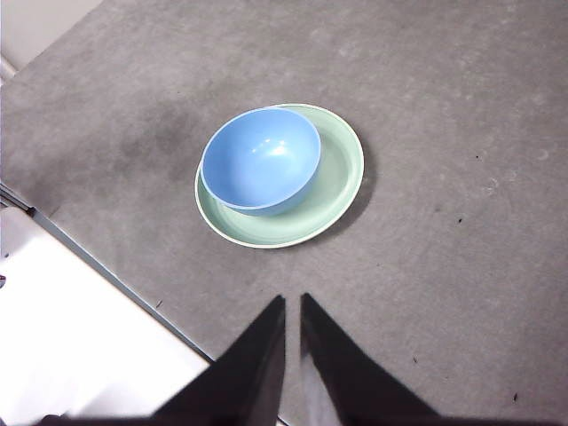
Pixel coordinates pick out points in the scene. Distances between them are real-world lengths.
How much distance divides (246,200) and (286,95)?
178 mm

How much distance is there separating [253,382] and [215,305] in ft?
1.18

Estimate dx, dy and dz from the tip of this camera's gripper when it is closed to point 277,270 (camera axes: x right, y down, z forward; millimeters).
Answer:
(-16, 33, 303)

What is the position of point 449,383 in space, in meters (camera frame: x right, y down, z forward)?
(0.135, 0.147, 0.342)

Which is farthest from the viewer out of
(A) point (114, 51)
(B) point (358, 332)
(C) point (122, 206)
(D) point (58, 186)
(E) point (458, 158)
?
(A) point (114, 51)

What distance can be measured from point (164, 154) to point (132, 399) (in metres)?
0.30

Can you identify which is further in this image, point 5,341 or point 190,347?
point 5,341

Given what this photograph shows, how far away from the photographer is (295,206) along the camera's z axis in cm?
43.5

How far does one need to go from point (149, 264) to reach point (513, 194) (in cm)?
40.2

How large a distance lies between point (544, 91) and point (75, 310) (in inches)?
23.15

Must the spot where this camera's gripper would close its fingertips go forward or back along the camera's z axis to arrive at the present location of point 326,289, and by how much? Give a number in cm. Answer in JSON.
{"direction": "forward", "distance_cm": 28.1}

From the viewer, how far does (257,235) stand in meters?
0.44

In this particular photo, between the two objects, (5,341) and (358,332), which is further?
(5,341)

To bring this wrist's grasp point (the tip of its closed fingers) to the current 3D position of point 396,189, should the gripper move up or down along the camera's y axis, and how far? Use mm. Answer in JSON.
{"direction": "up", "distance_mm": 54}

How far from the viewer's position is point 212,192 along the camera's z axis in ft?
1.40

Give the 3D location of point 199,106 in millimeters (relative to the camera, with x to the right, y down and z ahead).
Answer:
(-131, -150, 574)

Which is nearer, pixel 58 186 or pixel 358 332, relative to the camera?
pixel 358 332

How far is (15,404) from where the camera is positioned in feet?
1.35

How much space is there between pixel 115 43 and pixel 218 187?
16.64 inches

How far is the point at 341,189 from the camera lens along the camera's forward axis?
447 millimetres

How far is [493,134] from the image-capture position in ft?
1.47

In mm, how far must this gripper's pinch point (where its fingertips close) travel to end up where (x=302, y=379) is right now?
276

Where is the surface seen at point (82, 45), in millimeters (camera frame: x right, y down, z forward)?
(-370, -295, 712)

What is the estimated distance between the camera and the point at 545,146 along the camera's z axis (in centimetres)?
42.8

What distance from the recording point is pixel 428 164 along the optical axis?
44.6 cm

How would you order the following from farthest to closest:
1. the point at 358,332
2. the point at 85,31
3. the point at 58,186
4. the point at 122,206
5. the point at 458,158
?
the point at 85,31, the point at 58,186, the point at 122,206, the point at 458,158, the point at 358,332

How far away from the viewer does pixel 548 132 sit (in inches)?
17.13
